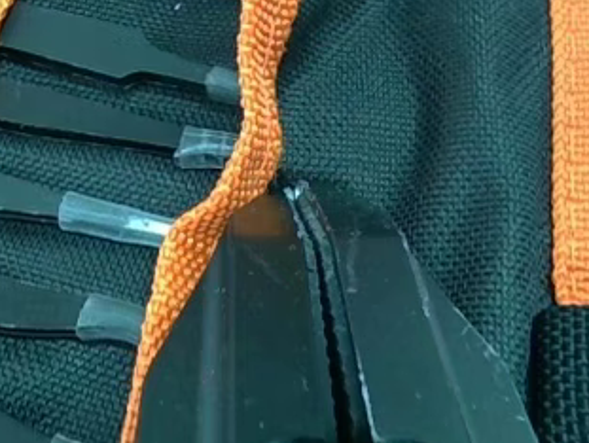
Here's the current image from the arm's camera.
How far is the point at (x=23, y=101) from where the picture was taken?
10.6 centimetres.
Estimate the distance from the camera to the point at (x=588, y=273).
9.9 centimetres.
The point at (x=209, y=247) is less than 19 centimetres from camera, true? Write 1 for yes and 0 for no.
1
